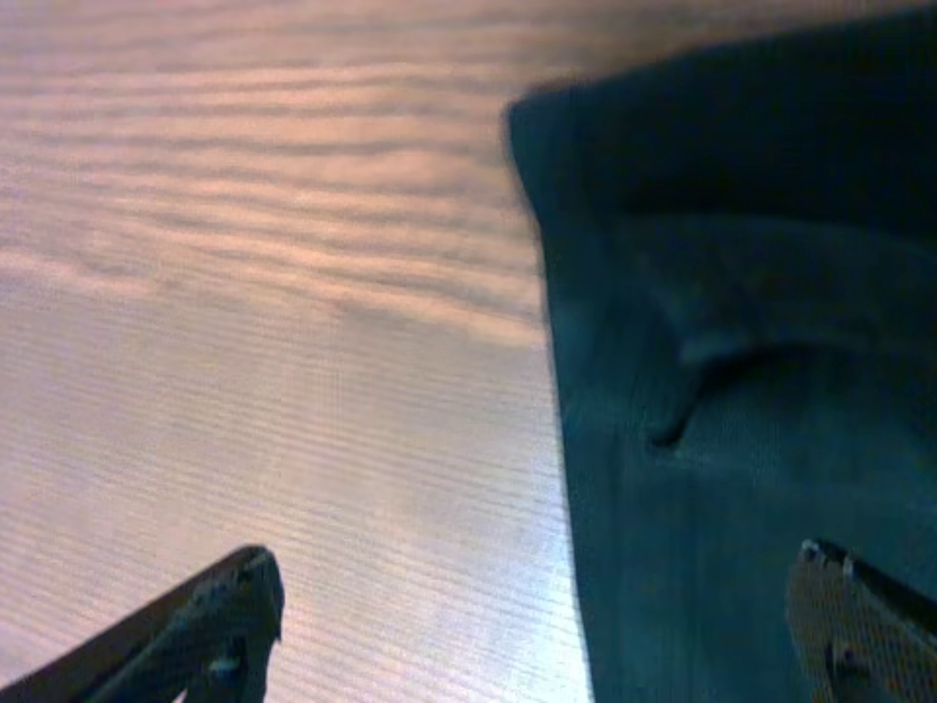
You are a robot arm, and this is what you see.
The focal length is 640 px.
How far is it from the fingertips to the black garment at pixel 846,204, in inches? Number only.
4.8
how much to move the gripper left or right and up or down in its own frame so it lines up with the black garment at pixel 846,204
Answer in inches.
3.0 to the right, then 1.4 up
